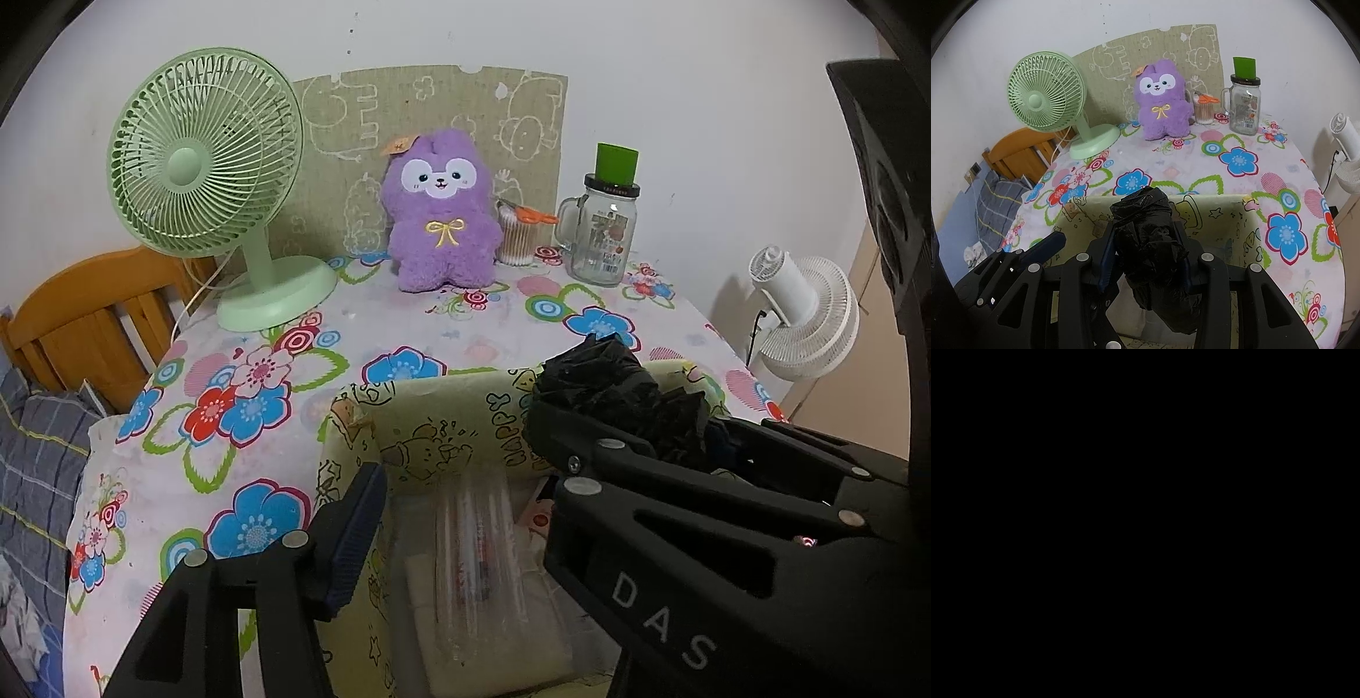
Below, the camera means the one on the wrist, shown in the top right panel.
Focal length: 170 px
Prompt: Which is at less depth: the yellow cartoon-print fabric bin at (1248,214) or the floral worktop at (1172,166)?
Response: Going with the yellow cartoon-print fabric bin.

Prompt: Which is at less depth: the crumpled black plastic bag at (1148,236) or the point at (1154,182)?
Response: Going with the crumpled black plastic bag at (1148,236).

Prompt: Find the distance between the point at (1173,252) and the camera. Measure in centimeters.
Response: That's 7.7 centimeters.

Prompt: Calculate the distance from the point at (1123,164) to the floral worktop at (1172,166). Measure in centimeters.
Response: I'd say 11.2 centimeters.

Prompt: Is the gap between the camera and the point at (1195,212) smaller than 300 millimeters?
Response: yes

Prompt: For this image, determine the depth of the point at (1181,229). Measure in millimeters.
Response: Roughly 97 millimeters from the viewpoint.

